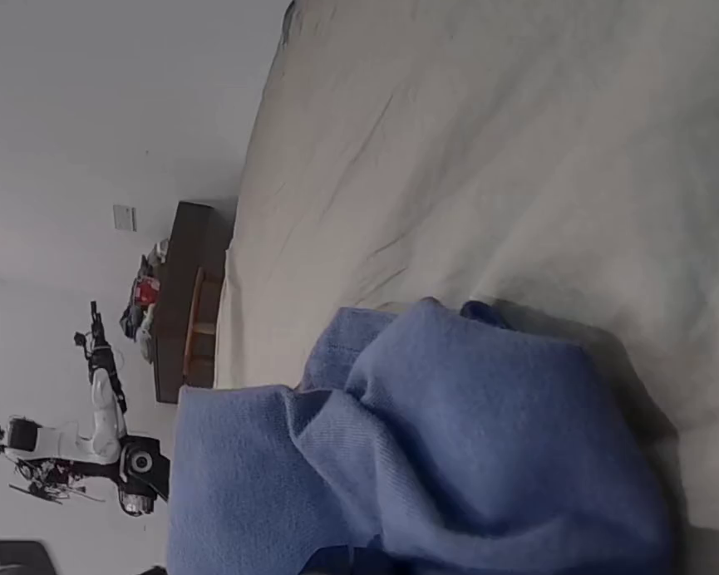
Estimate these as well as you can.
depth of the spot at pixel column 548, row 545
It's 67 mm away.
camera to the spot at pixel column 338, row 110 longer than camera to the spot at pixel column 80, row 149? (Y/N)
N.
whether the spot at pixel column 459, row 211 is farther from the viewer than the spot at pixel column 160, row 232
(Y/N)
N.
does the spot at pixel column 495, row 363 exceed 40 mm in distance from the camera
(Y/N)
Y.
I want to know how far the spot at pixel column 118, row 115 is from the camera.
The spot at pixel column 118, row 115 sits about 1463 mm away.
